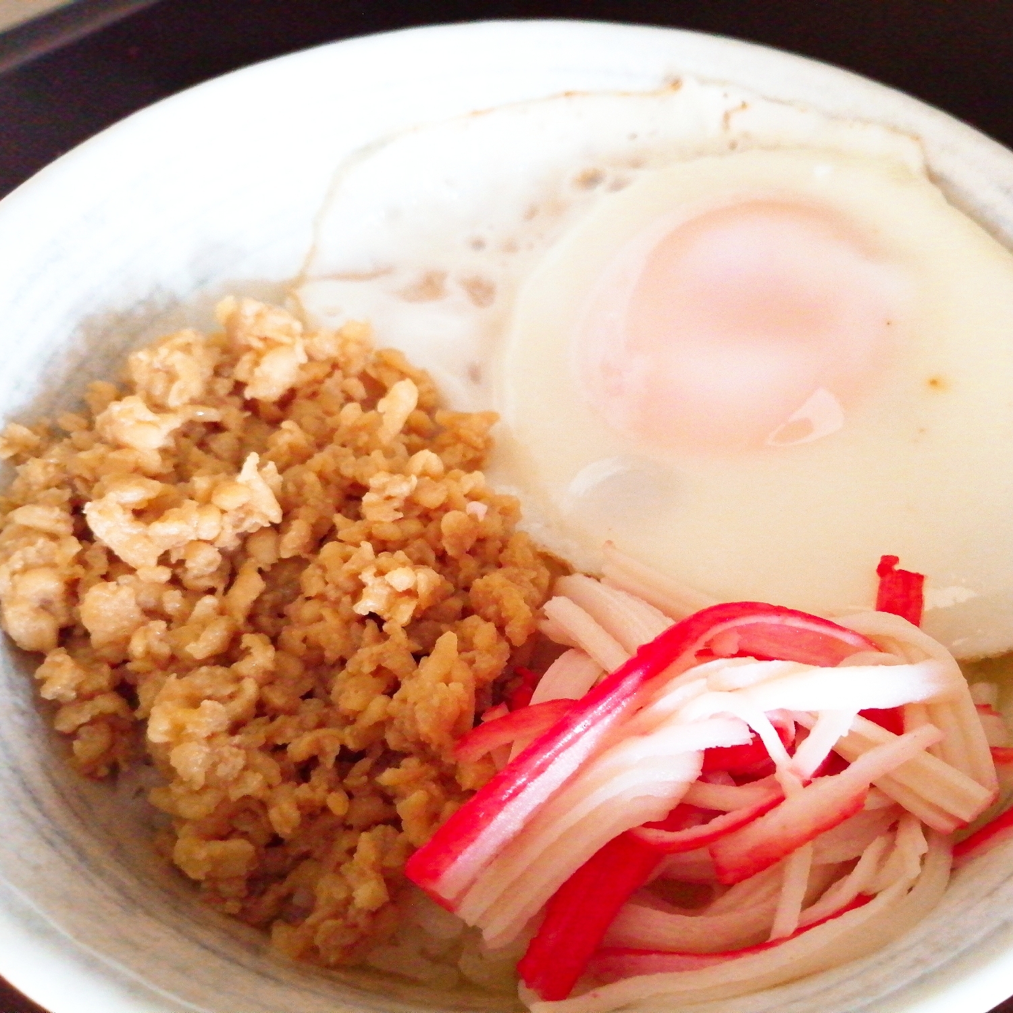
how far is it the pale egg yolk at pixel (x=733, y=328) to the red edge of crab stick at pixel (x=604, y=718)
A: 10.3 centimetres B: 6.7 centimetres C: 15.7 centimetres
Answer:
B
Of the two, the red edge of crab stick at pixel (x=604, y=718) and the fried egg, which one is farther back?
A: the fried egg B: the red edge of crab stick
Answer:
A
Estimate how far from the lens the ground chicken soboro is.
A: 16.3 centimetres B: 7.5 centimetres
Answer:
A
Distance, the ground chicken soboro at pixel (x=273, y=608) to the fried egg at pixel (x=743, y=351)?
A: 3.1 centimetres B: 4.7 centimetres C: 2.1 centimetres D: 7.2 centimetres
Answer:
D
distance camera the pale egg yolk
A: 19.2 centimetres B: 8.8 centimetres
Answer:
A
